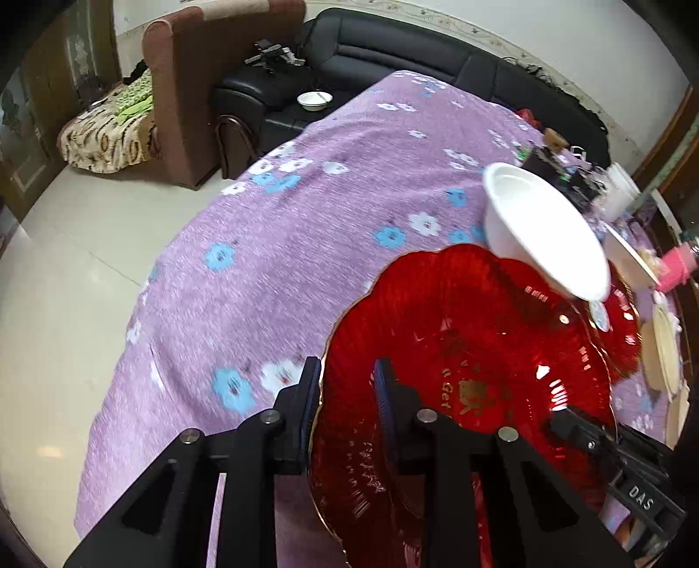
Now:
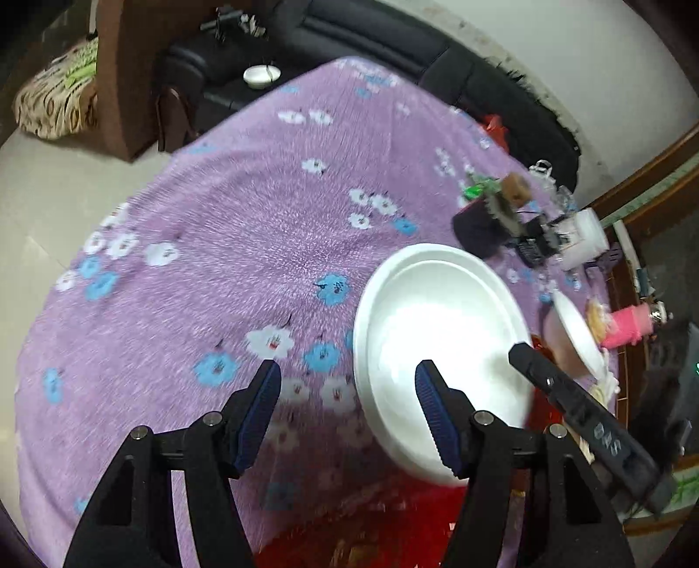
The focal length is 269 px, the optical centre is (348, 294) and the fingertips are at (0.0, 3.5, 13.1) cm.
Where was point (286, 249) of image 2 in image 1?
[420, 174]
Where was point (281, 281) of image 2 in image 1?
[423, 190]
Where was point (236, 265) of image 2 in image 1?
[391, 179]
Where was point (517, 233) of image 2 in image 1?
[564, 177]
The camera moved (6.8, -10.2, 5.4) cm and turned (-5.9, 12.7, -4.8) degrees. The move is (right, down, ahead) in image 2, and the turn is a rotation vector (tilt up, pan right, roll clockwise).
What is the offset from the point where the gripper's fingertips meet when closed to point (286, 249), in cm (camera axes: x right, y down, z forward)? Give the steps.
In image 1: (420, 174)
Lens distortion: too large to triangulate
Depth by eye ~ 17.2 cm
Right of the camera = (x - centre x) * depth / focal length = (286 - 348) * 17.2 / 269 = -4.0 cm
Down from the camera = (y - centre y) * depth / focal length = (249 - 294) * 17.2 / 269 = -2.9 cm
Offset = (right, down, depth) - fingertips = (-4.0, -2.9, 17.2) - (0.0, 3.5, 13.1) = (-4.0, -6.4, 4.1) cm
Between the fingers? no
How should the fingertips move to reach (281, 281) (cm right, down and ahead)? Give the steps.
In image 1: (423, 190)
Lens distortion: too large to triangulate
Depth by eye ~ 16.4 cm
Right of the camera = (x - centre x) * depth / focal length = (281 - 348) * 16.4 / 269 = -4.1 cm
Down from the camera = (y - centre y) * depth / focal length = (281 - 294) * 16.4 / 269 = -0.8 cm
Offset = (right, down, depth) - fingertips = (-4.1, -0.8, 16.4) - (0.0, 3.5, 13.1) = (-4.1, -4.3, 3.3) cm
Between the fingers? no
